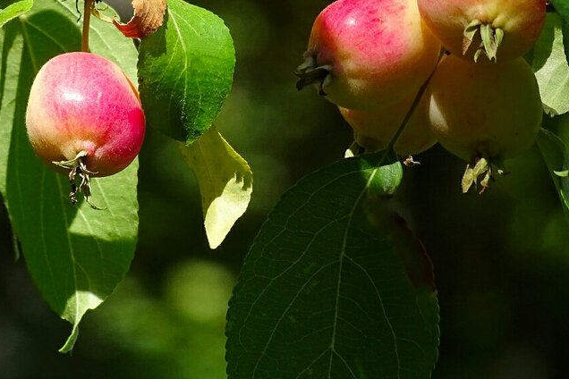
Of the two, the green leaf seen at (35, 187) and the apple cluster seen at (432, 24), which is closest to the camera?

the apple cluster

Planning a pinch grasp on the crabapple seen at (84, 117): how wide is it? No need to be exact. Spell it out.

three centimetres

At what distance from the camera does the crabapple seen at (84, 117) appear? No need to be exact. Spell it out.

thirty-seven centimetres

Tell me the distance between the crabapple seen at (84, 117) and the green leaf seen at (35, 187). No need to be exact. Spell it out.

eight centimetres

